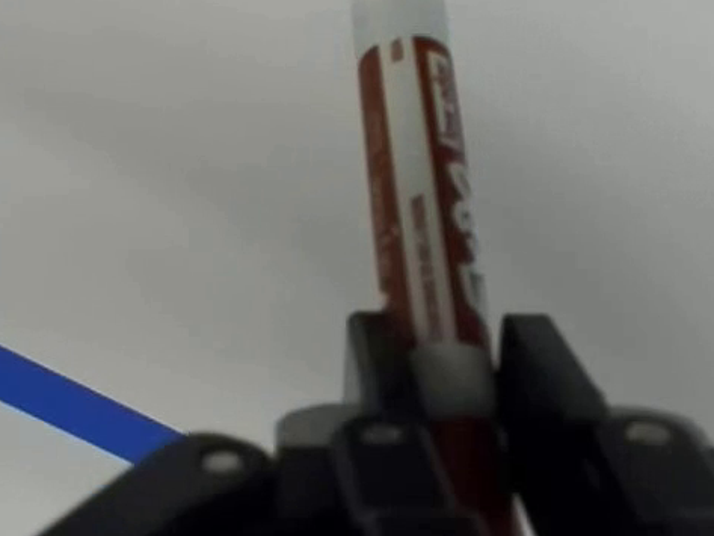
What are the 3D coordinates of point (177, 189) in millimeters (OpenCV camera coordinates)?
(-62, -27, 377)

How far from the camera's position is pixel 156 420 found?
42.3cm

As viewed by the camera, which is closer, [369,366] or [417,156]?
[369,366]

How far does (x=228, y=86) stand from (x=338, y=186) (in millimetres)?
51

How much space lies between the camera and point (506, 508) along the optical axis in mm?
162

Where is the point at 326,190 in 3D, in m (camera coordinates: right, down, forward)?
(-0.011, -0.026, 0.379)

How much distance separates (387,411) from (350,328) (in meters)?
0.029

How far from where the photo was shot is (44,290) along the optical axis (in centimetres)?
39.4

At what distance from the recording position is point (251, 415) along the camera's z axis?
1.388 ft

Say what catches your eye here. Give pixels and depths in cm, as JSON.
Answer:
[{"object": "marker", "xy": [417, 175], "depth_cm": 18.7}]

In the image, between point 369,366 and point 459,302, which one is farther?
point 459,302

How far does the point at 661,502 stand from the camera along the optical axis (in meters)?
0.116

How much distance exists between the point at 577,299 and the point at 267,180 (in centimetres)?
11.8

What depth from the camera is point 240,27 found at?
0.351 meters

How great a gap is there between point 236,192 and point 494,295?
0.099m

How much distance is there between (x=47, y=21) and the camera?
34.7 centimetres

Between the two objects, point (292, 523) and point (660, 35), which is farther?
point (660, 35)

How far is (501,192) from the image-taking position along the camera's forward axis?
0.381 meters
